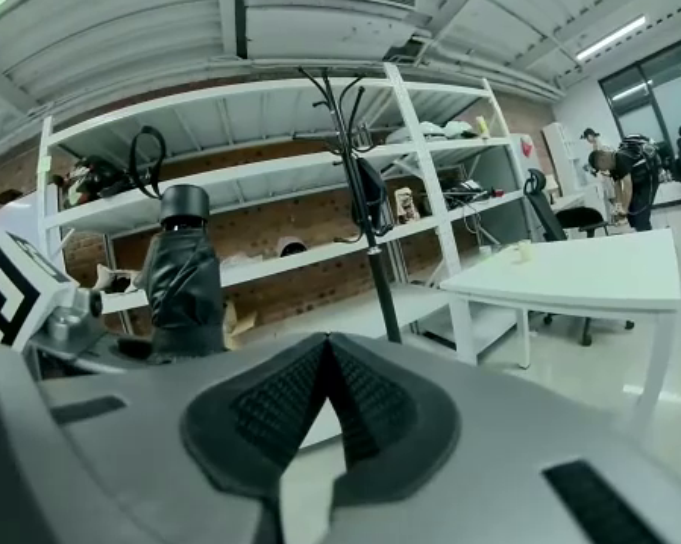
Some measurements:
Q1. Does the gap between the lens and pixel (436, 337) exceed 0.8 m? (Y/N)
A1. Y

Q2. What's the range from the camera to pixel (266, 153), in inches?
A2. Approximately 55.5 in

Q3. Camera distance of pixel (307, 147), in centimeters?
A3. Approximately 149.6 cm

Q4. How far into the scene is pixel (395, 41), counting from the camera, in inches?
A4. Approximately 51.3 in

